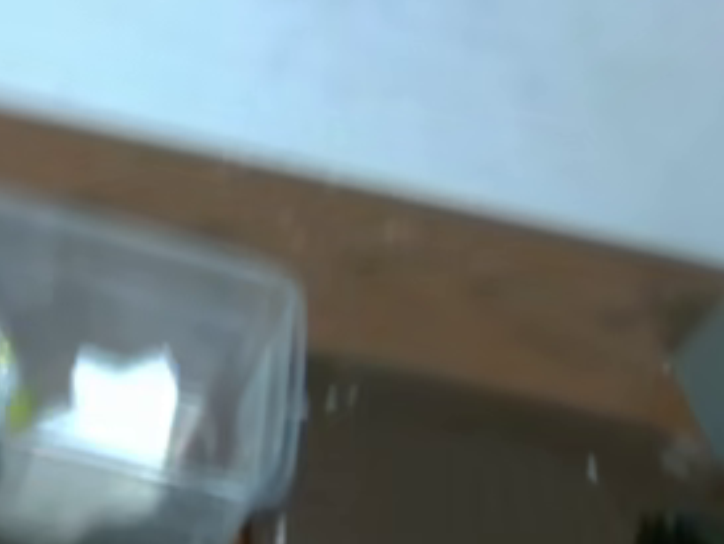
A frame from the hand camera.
Of the point at x=430, y=6 and the point at x=385, y=537, the one sitting further away is the point at x=430, y=6.
The z-distance from the camera to the point at x=470, y=248 is 68 centimeters.
Of the pair the point at x=147, y=311 and the point at x=14, y=107, the one farther out is the point at x=14, y=107.
From where the picture was taken, the point at x=701, y=439 is about 60 centimeters away.
A straight line from the point at x=147, y=311 to the point at x=701, y=439 would be 38 centimeters long.
The depth of the point at x=290, y=152 is 66 centimeters.
